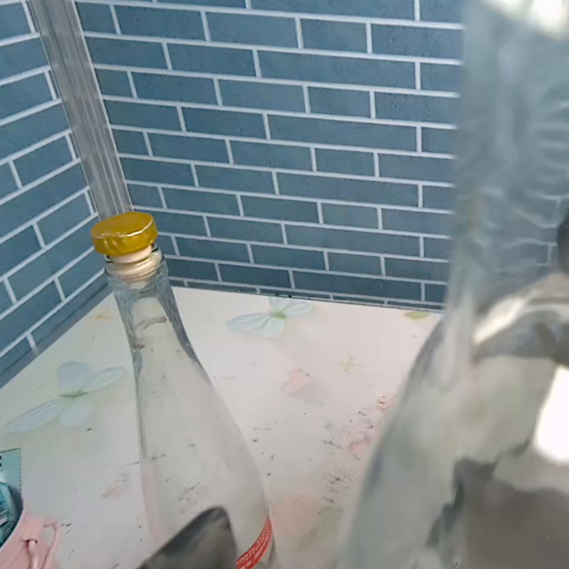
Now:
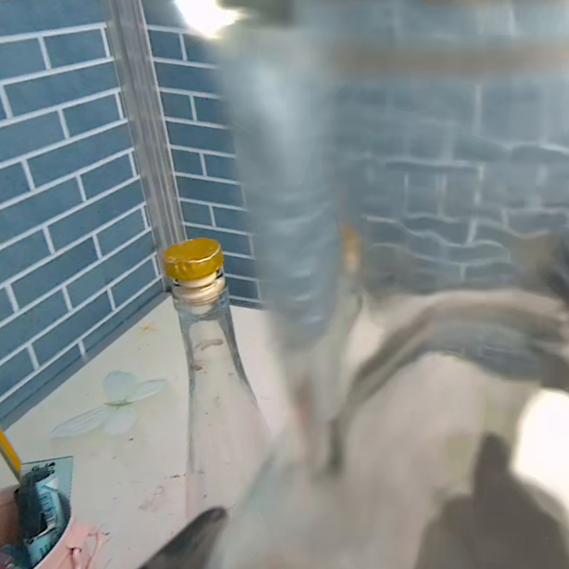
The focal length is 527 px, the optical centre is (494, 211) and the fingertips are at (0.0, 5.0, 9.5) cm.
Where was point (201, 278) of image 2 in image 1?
[135, 253]
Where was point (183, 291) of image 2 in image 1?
[116, 267]
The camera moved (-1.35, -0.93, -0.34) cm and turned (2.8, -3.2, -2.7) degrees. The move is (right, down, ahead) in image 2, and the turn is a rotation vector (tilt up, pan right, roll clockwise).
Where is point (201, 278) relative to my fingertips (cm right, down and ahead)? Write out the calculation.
Match in image 1: (135, 253)
Lens distortion: small
Corrected for the turn = (135, 253) rotated by (-2.8, 3.2, 2.7) degrees = (173, 261)
Shift in x = 173 - 201 = -28 px
Pixels from centre = 173 - 494 = -321 px
Depth = (focal length * move right - pixels from centre * move ahead) / shift = (527 * (-1.35) - (-321) * (-0.34)) / (-28) = (-711.45 - 109.14) / (-28) = -820.59 / (-28) = 29.3 cm
Right of the camera ~ -16.2 cm
Down from the camera ~ 3.4 cm
Offset = (right, down, depth) - fingertips = (-16.2, 3.4, 29.3) - (0.0, 5.0, 9.5) = (-16.2, -1.6, 19.8) cm
Would the fingertips close on that exact spot? no
